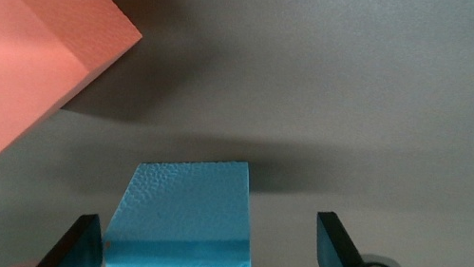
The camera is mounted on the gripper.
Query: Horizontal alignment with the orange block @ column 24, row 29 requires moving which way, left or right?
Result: left
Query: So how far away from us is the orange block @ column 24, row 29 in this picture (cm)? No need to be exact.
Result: 12 cm
